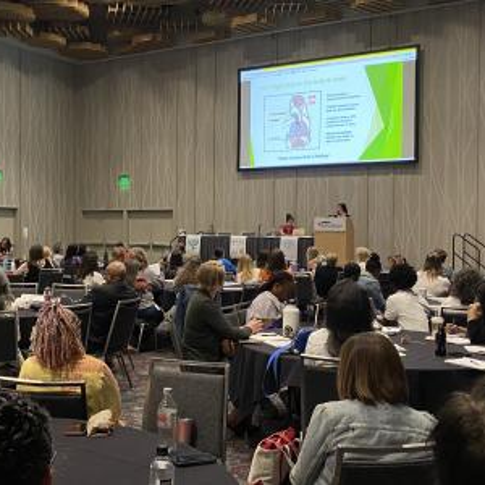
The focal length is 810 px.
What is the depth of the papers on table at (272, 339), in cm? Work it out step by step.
Edges: (250, 335), (290, 343)
True size ≈ 28.6 cm
Apparent size = √((290 - 250)² + (343 - 335)²) = 41 px
Depth = focal length × true size / apparent size = 810 × 28.6 / 41 = 565.0 cm
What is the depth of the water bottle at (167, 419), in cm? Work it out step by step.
Edges: (169, 387), (169, 450)
True size ≈ 25.3 cm
Apparent size = 450 - 387 = 63 px
Depth = focal length × true size / apparent size = 810 × 25.3 / 63 = 325.3 cm
